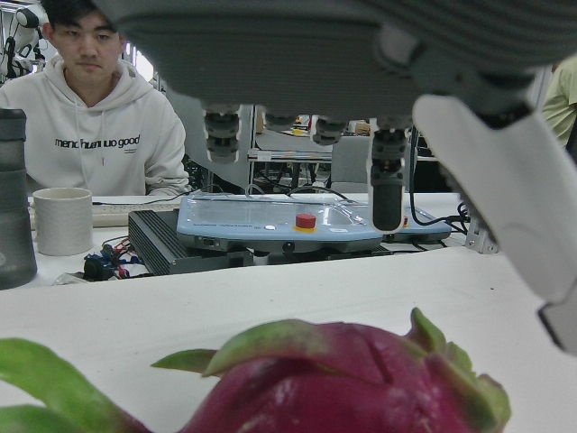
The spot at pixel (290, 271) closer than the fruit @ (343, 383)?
no
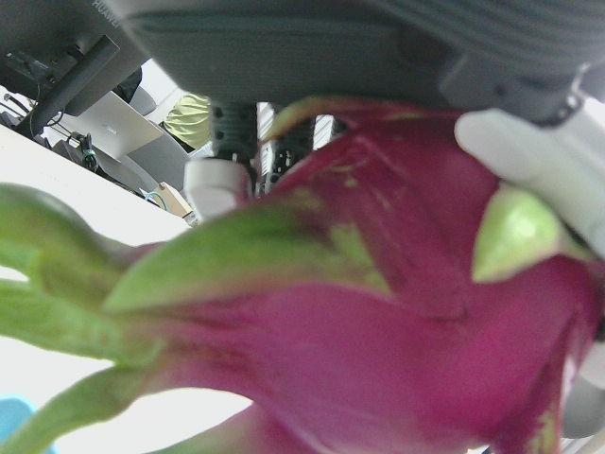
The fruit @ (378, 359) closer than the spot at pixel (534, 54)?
no
